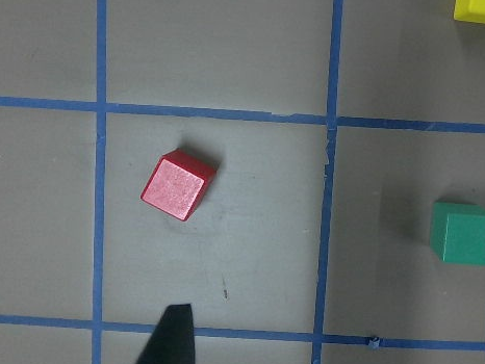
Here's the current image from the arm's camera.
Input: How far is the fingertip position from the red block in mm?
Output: 322 mm
